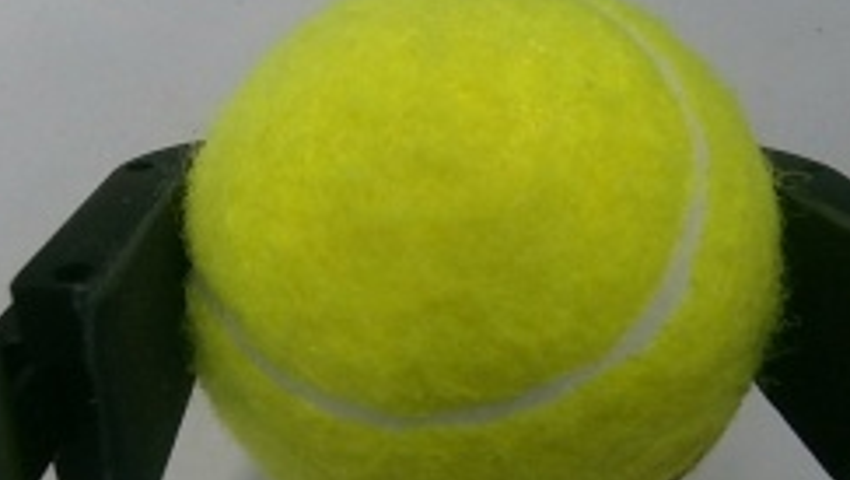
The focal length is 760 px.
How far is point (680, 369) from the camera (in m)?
0.08
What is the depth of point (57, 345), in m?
0.08
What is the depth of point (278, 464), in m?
0.09
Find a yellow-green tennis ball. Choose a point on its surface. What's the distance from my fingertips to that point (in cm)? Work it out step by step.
Where the fingertips would meet: at (449, 229), depth ~ 10.8 cm
Yellow-green tennis ball: at (480, 211), depth ~ 7.5 cm
Forward = object depth - fingertip depth = 7.5 - 10.8 = -3.3 cm
Right of the fingertips ~ 0.2 cm
Down from the fingertips ~ 0.0 cm
Total distance = sqrt(forward**2 + right**2 + down**2) = sqrt((-3.3)**2 + 0.2**2 + 0.0**2) = 3.3 cm
